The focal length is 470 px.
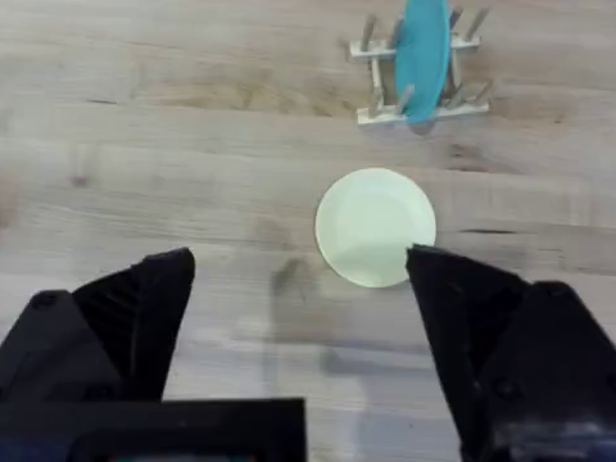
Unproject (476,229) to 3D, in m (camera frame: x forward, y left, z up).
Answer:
(0.459, -0.163, 0.002)

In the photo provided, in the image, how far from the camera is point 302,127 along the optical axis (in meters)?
0.47

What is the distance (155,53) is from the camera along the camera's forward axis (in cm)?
47.7

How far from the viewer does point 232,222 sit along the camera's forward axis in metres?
0.46

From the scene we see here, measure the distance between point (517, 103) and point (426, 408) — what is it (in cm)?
31.1

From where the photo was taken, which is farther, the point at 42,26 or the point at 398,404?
the point at 42,26

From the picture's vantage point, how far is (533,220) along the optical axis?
1.508ft

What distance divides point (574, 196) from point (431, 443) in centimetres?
27.2

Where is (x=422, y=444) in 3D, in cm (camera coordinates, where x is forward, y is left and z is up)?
(44.1, -10.6, -19.8)

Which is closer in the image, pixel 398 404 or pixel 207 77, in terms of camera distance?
pixel 398 404

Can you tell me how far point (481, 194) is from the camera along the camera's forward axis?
1.516 ft

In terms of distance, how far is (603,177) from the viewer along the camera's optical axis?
0.46 meters

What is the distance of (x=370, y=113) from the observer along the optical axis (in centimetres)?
45.3

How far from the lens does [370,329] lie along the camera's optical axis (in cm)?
45.0

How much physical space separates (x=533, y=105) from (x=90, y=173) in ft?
1.47

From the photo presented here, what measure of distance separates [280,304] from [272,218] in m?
0.08

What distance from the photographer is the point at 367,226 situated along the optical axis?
45.2 centimetres

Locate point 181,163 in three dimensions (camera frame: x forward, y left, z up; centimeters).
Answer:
(46.6, 12.7, 6.8)

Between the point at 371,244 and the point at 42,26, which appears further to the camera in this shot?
the point at 42,26

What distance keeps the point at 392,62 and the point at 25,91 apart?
0.38m

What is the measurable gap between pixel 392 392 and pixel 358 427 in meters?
0.05
